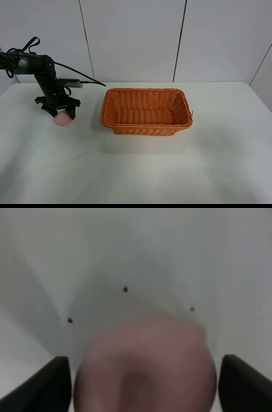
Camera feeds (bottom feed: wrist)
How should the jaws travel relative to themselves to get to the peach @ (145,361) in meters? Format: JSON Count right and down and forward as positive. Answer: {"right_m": 0.00, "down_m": -0.02, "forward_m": -0.02}
